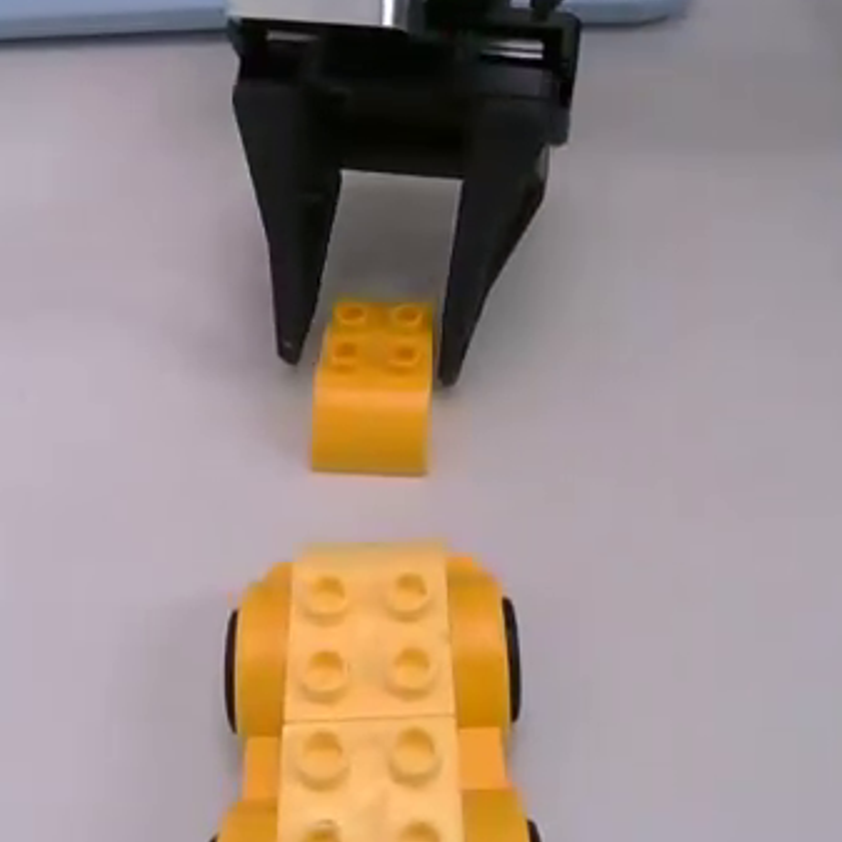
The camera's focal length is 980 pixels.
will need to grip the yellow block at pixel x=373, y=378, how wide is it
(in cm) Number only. 3.1
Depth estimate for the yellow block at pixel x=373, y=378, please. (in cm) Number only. 26.2
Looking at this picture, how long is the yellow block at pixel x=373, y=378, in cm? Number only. 4.9
